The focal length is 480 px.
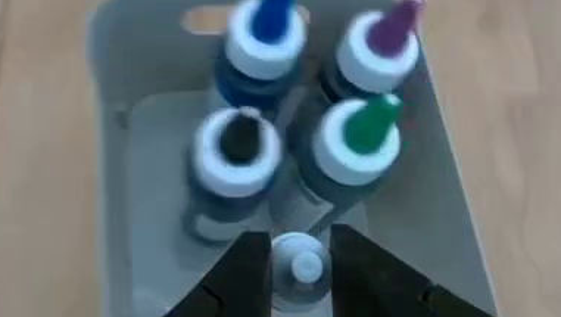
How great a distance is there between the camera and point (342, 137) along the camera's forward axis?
0.163m

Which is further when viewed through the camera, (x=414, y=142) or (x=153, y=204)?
(x=153, y=204)

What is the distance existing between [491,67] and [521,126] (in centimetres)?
4.3

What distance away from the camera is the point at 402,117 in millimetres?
217

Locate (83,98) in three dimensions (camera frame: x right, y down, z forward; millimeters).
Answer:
(-106, -32, 252)

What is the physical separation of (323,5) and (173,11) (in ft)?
0.215

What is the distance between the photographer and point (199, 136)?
15.6cm

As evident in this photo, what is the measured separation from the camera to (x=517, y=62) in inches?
12.66

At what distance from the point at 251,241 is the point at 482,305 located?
117 mm

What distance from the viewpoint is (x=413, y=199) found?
0.216m

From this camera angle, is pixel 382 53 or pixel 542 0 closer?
pixel 382 53

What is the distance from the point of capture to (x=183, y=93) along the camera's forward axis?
26.1cm

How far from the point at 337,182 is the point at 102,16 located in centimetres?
10.9

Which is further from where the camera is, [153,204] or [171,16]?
[153,204]

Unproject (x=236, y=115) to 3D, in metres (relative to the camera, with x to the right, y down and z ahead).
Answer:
(-0.014, -0.013, 0.151)

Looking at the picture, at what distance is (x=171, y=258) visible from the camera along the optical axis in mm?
231

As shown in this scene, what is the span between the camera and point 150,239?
0.232 meters
